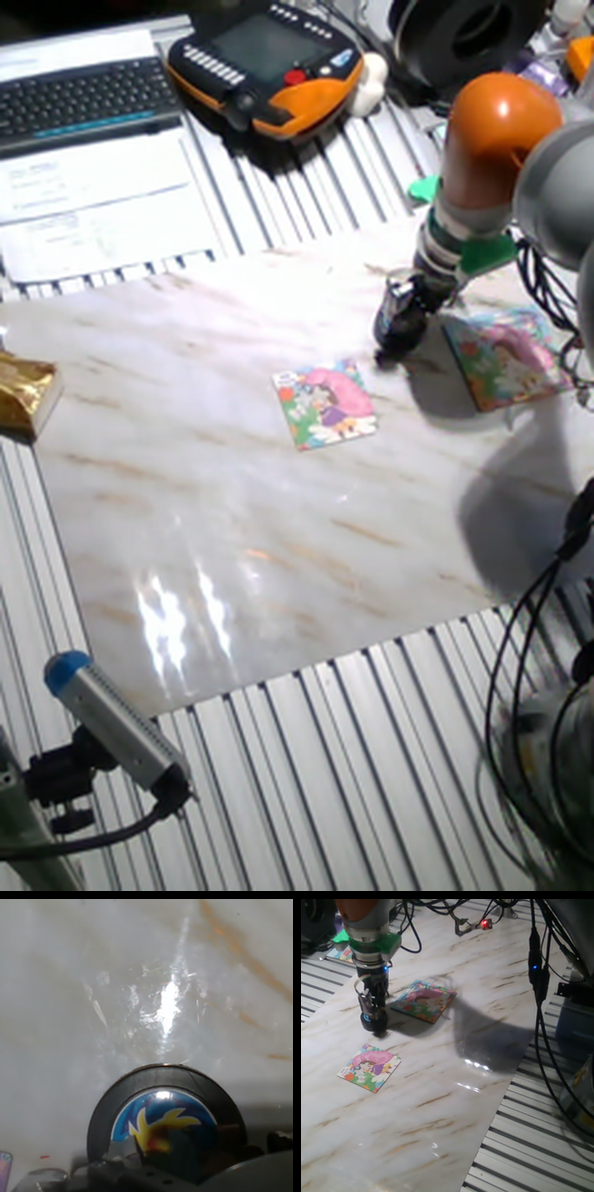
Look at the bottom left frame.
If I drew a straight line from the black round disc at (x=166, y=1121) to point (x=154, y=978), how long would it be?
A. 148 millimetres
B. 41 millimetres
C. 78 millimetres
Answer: C.
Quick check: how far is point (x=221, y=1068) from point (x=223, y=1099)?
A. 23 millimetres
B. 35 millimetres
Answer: B.
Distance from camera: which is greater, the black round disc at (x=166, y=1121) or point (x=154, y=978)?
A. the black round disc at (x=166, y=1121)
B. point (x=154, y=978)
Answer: B.
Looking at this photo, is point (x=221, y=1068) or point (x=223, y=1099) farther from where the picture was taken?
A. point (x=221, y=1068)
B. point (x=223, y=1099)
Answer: A.
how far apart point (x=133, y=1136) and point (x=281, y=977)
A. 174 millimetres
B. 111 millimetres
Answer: B.
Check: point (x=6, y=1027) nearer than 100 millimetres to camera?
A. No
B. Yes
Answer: A.
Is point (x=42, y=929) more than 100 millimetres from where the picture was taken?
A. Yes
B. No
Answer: A.
